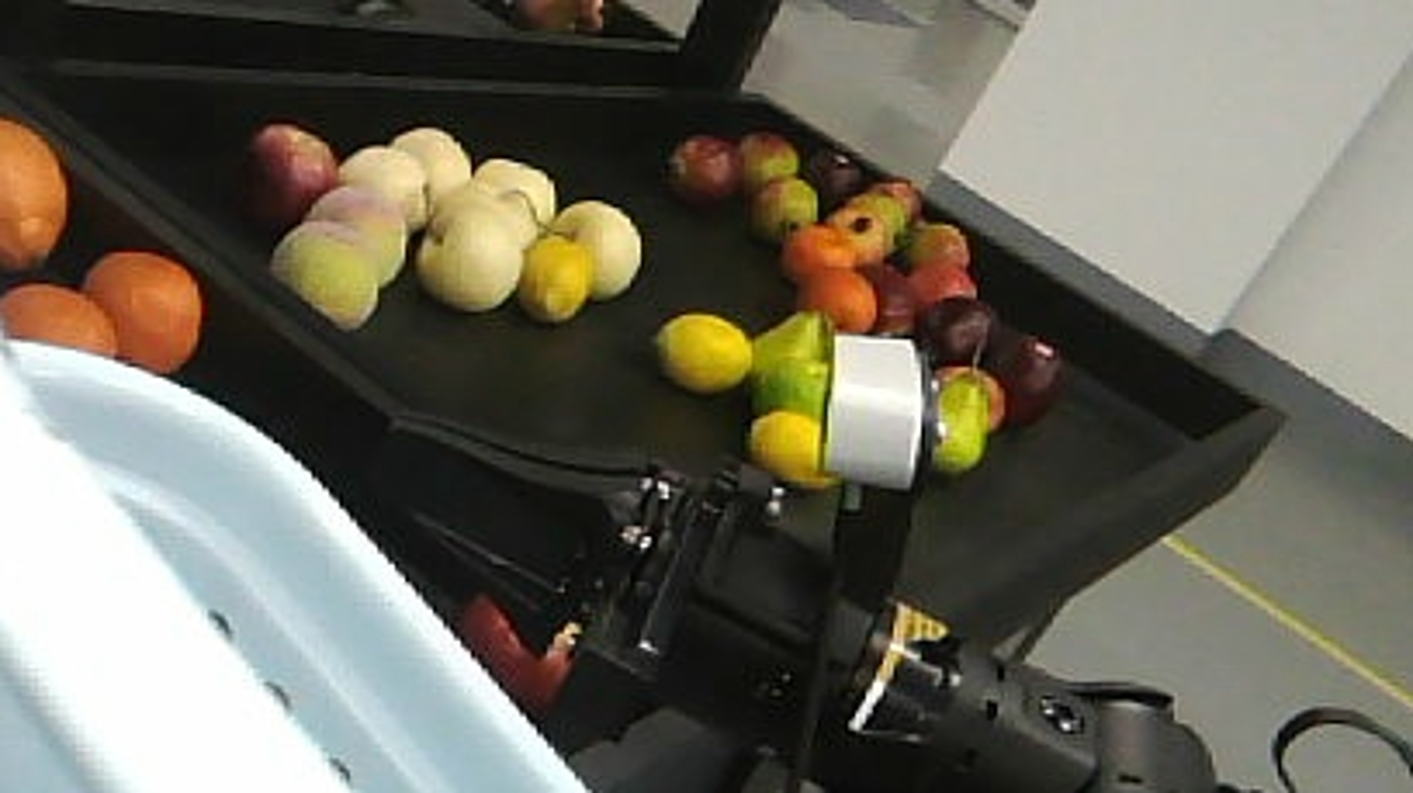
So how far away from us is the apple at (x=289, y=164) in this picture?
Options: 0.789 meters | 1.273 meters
1.273 meters
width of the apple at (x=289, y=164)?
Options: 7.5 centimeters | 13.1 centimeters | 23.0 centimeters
7.5 centimeters
